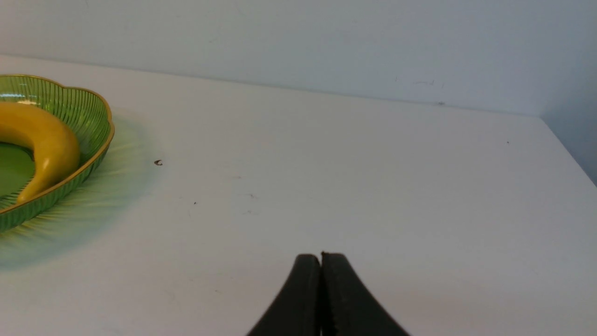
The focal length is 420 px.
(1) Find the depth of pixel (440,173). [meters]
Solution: That's 0.441 m.
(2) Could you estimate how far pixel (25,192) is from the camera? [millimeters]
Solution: The depth is 316 mm.
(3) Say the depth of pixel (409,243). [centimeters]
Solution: Maybe 35.0 cm.
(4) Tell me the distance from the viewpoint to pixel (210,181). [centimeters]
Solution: I'd say 39.1 cm.
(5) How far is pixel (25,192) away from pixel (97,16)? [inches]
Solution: 12.5 in or so.
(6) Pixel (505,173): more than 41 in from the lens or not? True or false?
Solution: false
